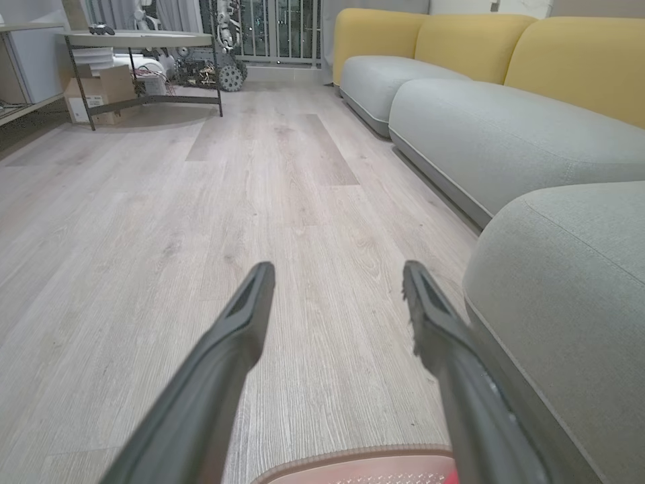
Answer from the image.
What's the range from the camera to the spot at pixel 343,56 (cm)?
approximately 258.3 cm
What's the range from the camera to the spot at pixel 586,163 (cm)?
approximately 69.2 cm
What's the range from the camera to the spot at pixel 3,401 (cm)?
approximately 57.5 cm
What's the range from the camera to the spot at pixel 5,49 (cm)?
approximately 139.1 cm
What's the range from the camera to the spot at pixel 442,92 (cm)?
approximately 126.5 cm
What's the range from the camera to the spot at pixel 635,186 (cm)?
approximately 51.6 cm
